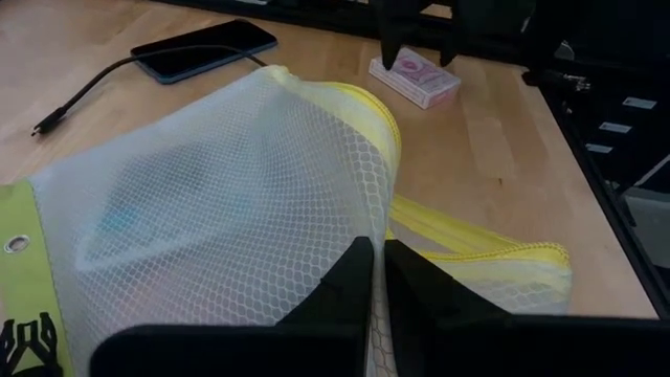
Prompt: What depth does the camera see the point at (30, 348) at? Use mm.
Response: Depth: 185 mm.

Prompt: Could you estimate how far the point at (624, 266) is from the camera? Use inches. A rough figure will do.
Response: It's about 11 in away.

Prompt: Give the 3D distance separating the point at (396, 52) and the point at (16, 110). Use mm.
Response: Just about 378 mm.

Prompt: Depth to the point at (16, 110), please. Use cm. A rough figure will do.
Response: It's about 31 cm away.

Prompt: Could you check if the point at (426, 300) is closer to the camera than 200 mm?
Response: yes

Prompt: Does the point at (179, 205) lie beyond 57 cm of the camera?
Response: no

